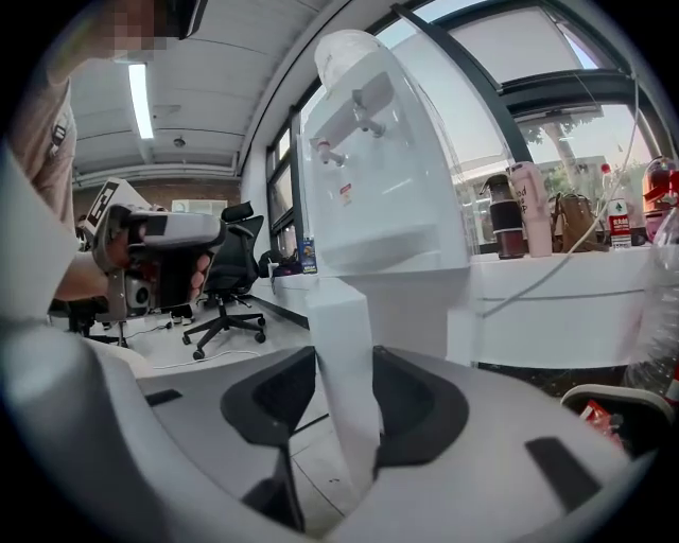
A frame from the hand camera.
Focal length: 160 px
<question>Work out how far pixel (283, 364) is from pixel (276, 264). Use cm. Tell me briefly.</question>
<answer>The estimated distance from pixel (276, 264) to pixel (283, 364) is 166.6 cm.</answer>
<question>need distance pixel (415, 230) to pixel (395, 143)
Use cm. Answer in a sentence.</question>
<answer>The vector from pixel (415, 230) to pixel (395, 143) has a length of 15.8 cm.</answer>
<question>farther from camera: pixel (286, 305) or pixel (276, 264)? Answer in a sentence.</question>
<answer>Comparing pixel (286, 305) with pixel (276, 264), the object at greater depth is pixel (276, 264).</answer>
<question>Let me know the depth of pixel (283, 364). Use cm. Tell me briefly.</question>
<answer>The depth at pixel (283, 364) is 7.6 cm.</answer>
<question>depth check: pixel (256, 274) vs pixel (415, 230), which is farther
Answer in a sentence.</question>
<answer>Of the two, pixel (256, 274) and pixel (415, 230), the farther is pixel (256, 274).</answer>
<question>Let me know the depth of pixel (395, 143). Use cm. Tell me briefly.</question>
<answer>The camera is separated from pixel (395, 143) by 20.9 cm.</answer>
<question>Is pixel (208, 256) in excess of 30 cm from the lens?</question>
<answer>nope</answer>
